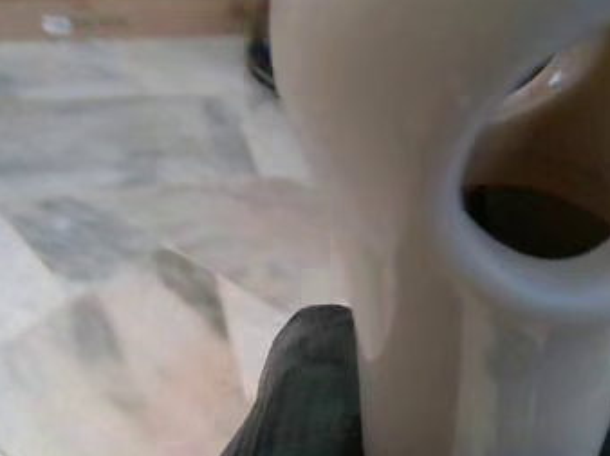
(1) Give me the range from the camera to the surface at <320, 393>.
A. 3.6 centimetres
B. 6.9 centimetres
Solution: B.
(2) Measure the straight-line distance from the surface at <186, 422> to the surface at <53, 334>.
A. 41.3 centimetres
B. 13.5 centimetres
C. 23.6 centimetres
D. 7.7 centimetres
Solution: C.
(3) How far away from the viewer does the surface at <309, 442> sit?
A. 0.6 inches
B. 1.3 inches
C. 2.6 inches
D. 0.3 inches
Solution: C.
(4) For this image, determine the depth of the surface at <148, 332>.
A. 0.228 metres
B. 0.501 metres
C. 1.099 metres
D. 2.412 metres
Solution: C.
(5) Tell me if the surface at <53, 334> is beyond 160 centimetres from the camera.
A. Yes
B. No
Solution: B.
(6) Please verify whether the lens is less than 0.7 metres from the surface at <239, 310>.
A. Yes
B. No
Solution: B.
